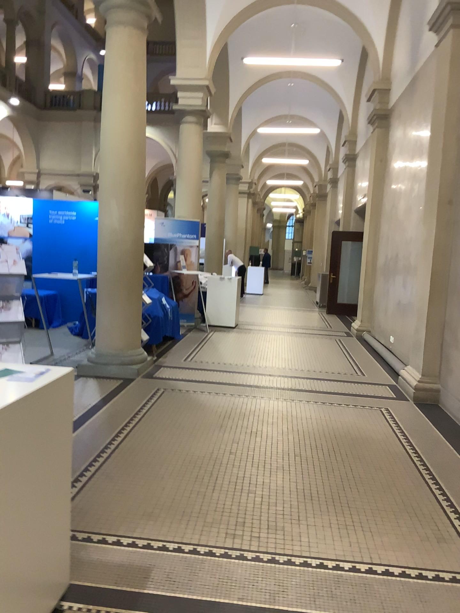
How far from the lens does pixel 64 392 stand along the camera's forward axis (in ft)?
6.63

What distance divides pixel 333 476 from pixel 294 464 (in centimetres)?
30

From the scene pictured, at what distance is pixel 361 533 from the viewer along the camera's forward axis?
110 inches

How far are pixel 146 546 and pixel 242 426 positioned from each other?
6.30 ft

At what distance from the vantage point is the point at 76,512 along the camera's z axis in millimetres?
2824

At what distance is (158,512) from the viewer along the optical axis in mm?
2908

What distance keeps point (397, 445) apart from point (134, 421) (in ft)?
7.16

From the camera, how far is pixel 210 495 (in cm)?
315

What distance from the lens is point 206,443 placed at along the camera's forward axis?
4.01 metres

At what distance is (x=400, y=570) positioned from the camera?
2.50 metres

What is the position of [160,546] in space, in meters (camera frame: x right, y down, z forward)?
(-0.35, 1.24, 2.58)

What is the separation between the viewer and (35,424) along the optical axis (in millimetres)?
1827

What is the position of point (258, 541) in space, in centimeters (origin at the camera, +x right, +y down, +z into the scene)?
(16, 127, 269)

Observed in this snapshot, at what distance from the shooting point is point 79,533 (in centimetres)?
262

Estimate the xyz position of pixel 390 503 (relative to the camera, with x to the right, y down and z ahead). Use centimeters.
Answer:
(100, 126, 317)
